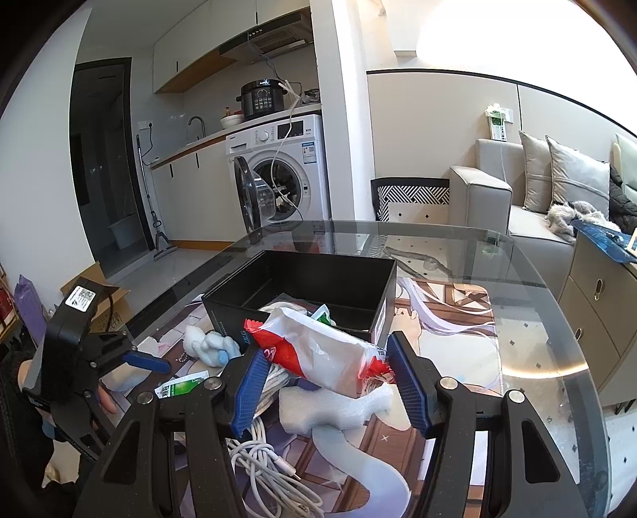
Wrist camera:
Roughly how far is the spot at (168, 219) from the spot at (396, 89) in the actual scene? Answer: Around 2.22 metres.
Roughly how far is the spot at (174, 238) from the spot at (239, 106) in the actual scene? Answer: Around 1.39 metres.
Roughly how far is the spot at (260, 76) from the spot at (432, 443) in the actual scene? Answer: Around 2.30 metres.
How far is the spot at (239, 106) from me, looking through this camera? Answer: Around 1.64 metres.
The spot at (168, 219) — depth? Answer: Around 1.94 metres.
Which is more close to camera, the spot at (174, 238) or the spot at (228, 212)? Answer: The spot at (228, 212).
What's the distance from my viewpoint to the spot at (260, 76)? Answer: Around 1.45 metres.
